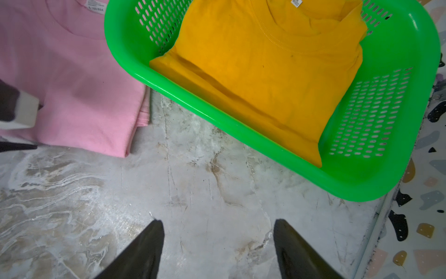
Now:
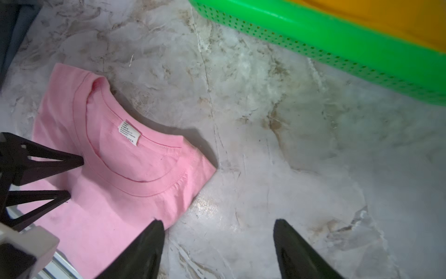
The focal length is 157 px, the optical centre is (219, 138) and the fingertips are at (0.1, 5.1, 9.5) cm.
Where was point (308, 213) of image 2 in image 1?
[236, 237]
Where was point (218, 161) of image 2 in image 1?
[169, 196]
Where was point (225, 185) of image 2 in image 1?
[173, 217]
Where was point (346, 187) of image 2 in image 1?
[260, 216]
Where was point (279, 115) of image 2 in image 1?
[218, 162]
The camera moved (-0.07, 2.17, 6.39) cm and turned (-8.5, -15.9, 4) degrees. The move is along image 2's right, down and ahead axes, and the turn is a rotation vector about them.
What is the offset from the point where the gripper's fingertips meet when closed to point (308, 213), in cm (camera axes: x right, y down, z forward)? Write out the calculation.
Match in image 1: (236, 237)
Lens distortion: small, but non-square pixels can throw off triangulation
Depth by eye ≈ 18.4 cm
Right of the camera ≈ 10.5 cm
Down from the camera ≈ 8.2 cm
Offset = (right, down, depth) - fingertips = (10.5, 8.2, 18.4) - (0.1, 5.1, 9.5) = (10.4, 3.1, 8.9) cm
Is that point where the fingertips would close? no
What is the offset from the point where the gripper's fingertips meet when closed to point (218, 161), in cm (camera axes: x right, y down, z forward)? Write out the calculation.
Match in image 1: (169, 196)
Lens distortion: small
With the camera's turn undone = (169, 196) rotated by (8.5, 15.9, -4) degrees = (218, 170)
Parallax in y = 170 - 161 = 9 px, too small to triangulate
Depth by eye ≈ 20.4 cm
Right of the camera ≈ -0.1 cm
Down from the camera ≈ 2.7 cm
Offset = (right, down, depth) - fingertips = (-0.1, 2.7, 20.4) - (0.1, 5.1, 9.5) = (-0.2, -2.4, 10.9) cm
Is that point where the fingertips would close? no
